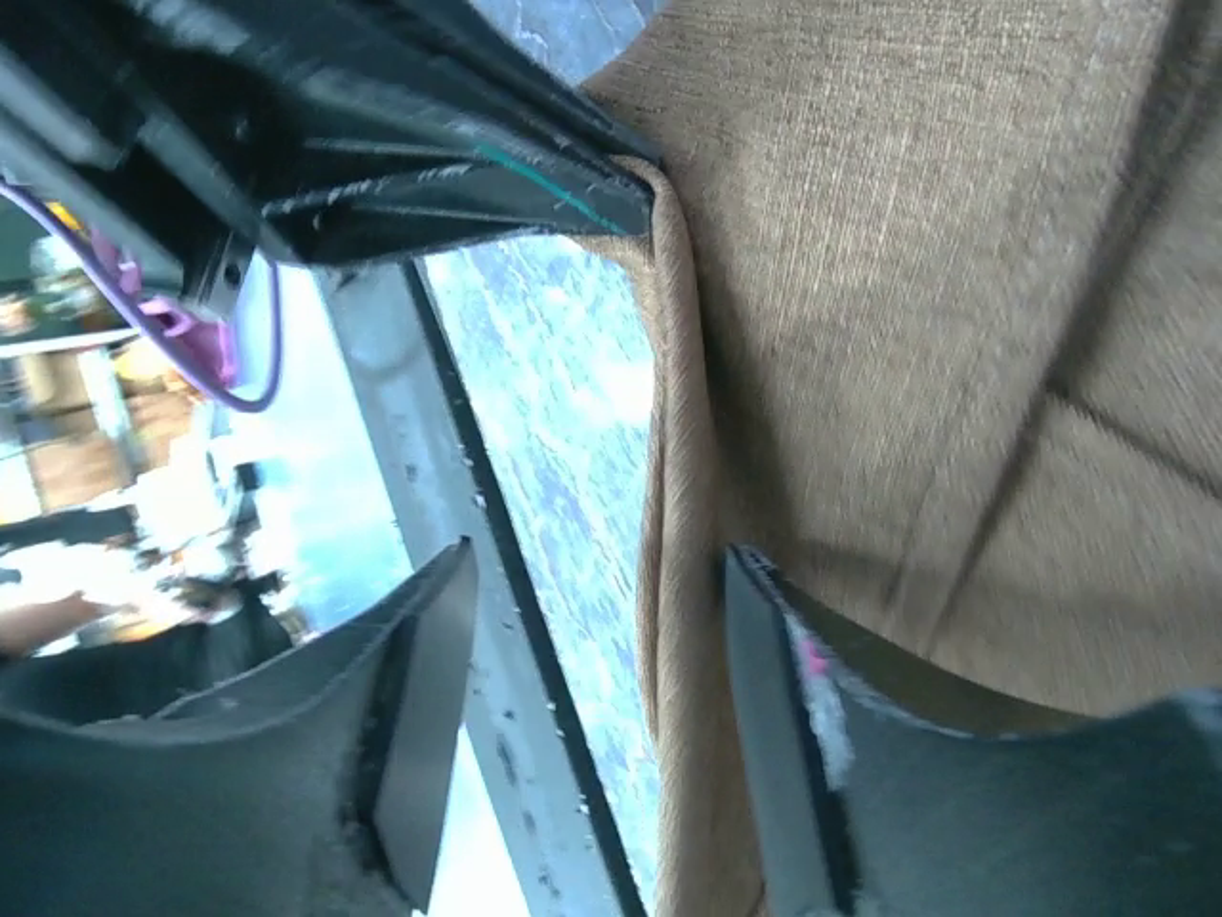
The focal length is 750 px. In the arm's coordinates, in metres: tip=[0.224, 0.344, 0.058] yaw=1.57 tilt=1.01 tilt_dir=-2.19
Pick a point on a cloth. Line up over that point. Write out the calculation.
Cloth: pixel (927, 272)
Where the gripper would land: (666, 538)
Error right in the picture ≈ 0.038 m
Error up in the picture ≈ 0.057 m
Picture right, in the arm's axes = (cos(yaw), sin(yaw)) = (cos(1.57), sin(1.57)) = (0.001, 1.000)
Picture up, in the arm's axes = (-sin(yaw), cos(yaw)) = (-1.000, 0.001)
Move = error right · picture right + error up · picture up = 0.038 · (0.001, 1.000) + 0.057 · (-1.000, 0.001) = (-0.057, 0.038) m
Target = tip + move = (0.224, 0.344) + (-0.057, 0.038) = (0.167, 0.382) m
Distance to move = √((-0.057)² + 0.038²) = 0.069 m
Lined up to begin with (within 0.02 m)? 0.069 ≥ 0.02, so no
